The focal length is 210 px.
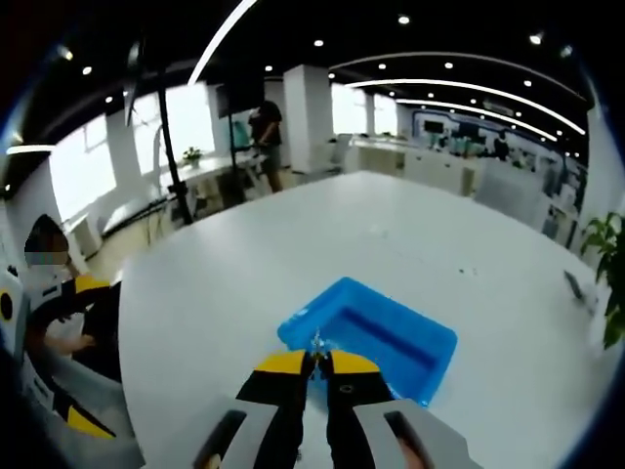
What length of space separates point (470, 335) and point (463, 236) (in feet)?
1.047

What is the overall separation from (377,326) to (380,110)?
557.4 centimetres

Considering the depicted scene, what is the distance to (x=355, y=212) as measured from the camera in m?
0.582

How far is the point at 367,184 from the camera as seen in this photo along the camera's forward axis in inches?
32.48

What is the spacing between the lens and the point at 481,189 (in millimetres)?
976

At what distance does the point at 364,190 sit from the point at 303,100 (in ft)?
9.899

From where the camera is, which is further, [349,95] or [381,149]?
[349,95]

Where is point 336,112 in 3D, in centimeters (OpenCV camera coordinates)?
(43.3, -280.5, 356.2)

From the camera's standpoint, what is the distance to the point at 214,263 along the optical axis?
15.99 inches

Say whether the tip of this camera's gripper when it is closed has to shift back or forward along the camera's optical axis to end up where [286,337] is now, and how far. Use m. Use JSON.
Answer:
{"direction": "forward", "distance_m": 0.073}

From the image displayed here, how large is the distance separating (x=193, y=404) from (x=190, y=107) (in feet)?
13.147

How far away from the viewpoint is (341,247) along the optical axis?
43.3 cm

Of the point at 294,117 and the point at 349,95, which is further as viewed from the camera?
the point at 349,95

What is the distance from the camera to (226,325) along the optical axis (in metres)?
0.273

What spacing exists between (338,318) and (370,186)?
2.182 feet

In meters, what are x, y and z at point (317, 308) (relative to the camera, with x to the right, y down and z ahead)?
(0.003, 0.072, 0.246)

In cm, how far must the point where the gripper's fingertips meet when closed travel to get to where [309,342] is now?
13.4

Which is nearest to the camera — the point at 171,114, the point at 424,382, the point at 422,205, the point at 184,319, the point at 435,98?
the point at 424,382

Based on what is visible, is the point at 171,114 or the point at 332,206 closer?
the point at 332,206

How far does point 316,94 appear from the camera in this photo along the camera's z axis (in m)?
2.850

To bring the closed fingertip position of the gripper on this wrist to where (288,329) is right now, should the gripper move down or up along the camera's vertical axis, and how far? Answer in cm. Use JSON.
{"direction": "down", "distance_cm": 2.6}

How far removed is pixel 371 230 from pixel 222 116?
1.560 m

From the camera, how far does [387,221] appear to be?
0.525 metres

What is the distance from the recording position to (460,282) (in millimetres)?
312

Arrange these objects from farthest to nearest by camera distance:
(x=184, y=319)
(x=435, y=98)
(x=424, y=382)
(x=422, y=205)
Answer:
1. (x=435, y=98)
2. (x=422, y=205)
3. (x=184, y=319)
4. (x=424, y=382)

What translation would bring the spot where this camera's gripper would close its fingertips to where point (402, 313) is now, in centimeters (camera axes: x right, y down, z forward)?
(10.0, 1.4, 9.7)

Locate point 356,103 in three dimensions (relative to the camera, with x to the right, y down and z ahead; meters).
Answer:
(0.946, -3.328, 3.774)
